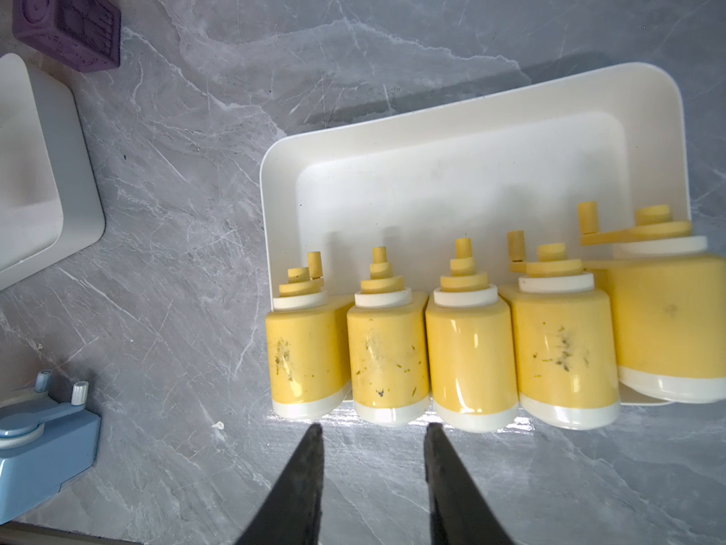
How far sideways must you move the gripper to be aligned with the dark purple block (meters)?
left by 0.285

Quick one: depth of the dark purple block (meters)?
0.282

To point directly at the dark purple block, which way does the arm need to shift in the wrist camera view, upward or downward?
up

